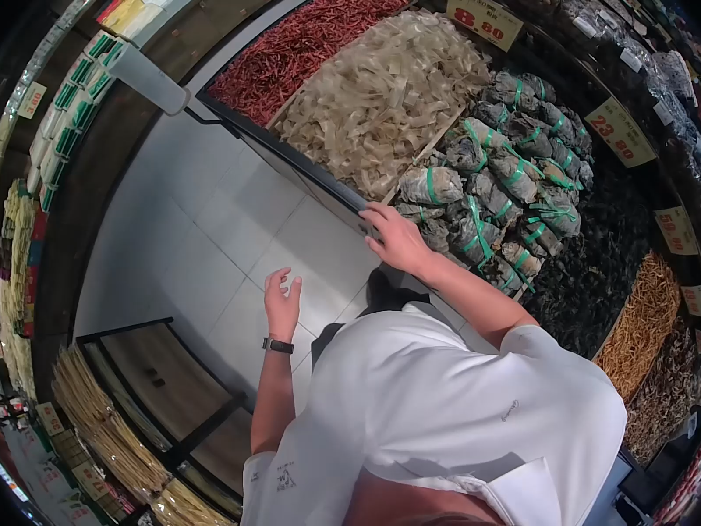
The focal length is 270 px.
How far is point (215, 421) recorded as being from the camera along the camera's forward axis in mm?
1227

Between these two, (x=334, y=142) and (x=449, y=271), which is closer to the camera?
(x=449, y=271)

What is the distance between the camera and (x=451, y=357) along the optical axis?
10.40 inches

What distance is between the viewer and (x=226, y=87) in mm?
715

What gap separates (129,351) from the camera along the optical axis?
116.3 centimetres

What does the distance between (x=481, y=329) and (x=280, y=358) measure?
37.1cm

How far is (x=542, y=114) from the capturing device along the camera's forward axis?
1.477 ft

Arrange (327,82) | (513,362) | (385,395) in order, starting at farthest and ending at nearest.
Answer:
(327,82) > (385,395) > (513,362)

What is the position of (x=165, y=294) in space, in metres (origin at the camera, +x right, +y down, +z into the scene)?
(-1.413, 0.230, 1.694)

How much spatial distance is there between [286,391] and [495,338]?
40.5cm

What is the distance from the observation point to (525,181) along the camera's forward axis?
1.447 ft

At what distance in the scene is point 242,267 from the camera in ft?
5.403

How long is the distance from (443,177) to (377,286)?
1.080 m

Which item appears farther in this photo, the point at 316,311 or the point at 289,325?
the point at 316,311

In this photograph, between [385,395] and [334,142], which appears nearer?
[385,395]

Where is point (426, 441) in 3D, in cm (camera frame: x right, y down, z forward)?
(6.2, 14.7, 18.1)

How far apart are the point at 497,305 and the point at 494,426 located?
25.9 centimetres

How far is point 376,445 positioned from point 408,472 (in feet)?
0.142

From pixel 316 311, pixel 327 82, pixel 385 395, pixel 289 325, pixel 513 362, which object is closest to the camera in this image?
pixel 513 362

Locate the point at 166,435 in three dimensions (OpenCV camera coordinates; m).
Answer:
(-0.924, 0.845, 0.895)

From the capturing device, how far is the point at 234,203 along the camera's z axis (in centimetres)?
166.6

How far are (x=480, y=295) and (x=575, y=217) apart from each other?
1.074ft

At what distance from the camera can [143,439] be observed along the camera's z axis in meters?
0.783
